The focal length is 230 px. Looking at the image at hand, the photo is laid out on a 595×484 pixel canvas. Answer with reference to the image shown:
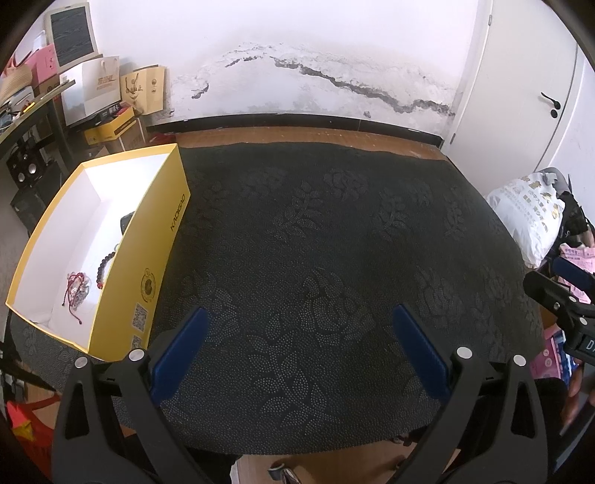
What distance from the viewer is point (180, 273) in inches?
10.99

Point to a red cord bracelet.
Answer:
(74, 288)

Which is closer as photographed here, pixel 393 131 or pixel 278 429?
pixel 278 429

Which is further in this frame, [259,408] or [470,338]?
[470,338]

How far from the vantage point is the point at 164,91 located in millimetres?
1146

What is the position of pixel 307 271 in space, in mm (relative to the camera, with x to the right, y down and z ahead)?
(12, 40, 299)

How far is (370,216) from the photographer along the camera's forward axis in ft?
1.227

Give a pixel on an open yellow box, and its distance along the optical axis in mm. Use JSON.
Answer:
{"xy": [163, 238], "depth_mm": 272}

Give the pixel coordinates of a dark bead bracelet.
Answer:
(102,266)

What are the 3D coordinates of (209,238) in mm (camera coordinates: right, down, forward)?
(-131, -4, 319)

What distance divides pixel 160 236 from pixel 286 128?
148.3 cm

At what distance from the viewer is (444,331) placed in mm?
251

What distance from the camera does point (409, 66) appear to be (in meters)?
1.141

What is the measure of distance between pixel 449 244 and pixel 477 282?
0.089 m

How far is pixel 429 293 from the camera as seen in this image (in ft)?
0.947

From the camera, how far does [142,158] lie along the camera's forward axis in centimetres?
29.3

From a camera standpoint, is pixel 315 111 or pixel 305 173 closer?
pixel 305 173

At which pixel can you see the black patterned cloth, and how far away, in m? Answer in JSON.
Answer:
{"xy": [316, 241], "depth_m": 0.331}

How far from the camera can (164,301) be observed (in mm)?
251

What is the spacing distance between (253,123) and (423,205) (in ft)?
4.736

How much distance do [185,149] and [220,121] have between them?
118.1cm
